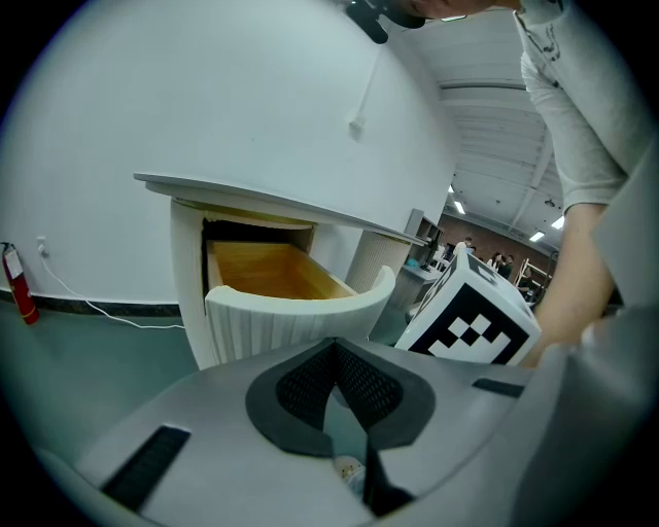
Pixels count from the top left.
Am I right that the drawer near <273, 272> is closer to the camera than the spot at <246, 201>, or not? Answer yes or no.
No.
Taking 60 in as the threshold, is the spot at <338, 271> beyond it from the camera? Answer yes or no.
No.
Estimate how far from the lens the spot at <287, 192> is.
75.8 cm.
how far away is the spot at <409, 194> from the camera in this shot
133.0 cm.
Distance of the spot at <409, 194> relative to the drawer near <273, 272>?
147.3 cm.
